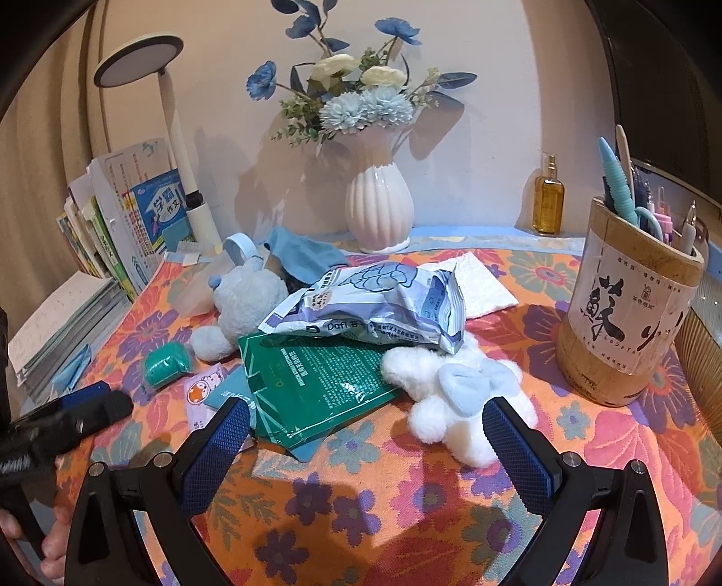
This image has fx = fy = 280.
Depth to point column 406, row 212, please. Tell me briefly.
Approximately 33.7 centimeters.
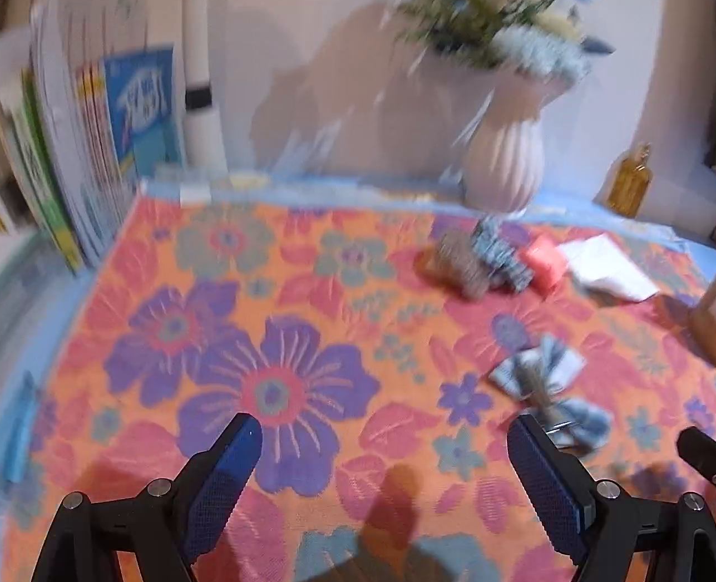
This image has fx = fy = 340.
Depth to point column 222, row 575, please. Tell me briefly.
Approximately 10.1 centimeters.
